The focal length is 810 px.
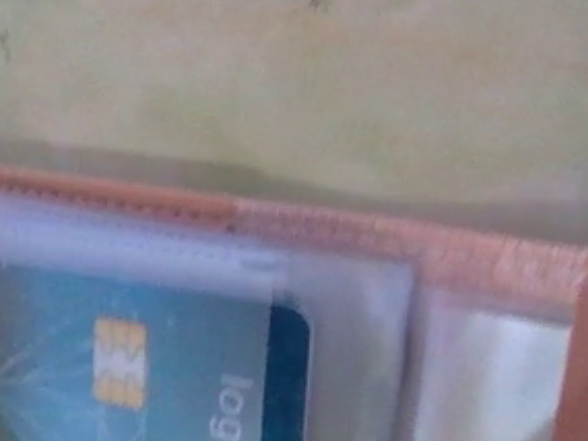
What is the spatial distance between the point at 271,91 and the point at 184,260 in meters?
0.024

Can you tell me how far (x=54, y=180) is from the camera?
0.401ft

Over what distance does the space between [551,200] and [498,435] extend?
2.6cm

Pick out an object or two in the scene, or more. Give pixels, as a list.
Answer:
- clear sleeve (339, 334)

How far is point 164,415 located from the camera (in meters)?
0.098

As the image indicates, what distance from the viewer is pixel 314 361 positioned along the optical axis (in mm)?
91

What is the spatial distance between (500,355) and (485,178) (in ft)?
0.065

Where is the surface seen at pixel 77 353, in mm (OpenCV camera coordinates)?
(-28, 17, 105)

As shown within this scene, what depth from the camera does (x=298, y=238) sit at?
100 millimetres

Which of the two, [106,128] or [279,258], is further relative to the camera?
[106,128]

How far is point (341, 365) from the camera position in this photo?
90 millimetres

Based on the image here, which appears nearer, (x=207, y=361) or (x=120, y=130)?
(x=207, y=361)

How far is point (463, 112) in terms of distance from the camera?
0.092 m

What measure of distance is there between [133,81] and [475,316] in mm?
58

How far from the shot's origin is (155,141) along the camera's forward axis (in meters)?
0.113

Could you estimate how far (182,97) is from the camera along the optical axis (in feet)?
0.363

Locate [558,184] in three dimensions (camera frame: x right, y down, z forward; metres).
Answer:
(0.028, -0.004, 0.087)
